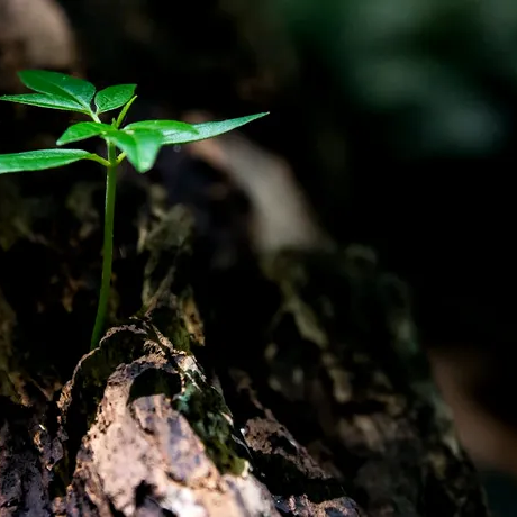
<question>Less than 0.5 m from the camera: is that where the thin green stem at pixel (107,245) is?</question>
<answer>Yes.</answer>
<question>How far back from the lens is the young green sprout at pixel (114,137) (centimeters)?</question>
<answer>22 cm.</answer>
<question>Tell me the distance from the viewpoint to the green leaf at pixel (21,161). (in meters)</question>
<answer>0.24 m.</answer>
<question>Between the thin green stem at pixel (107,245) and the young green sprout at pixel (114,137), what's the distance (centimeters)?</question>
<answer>4 cm.</answer>
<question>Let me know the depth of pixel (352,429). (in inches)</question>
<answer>13 in.</answer>
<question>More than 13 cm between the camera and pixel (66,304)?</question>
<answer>Yes.</answer>
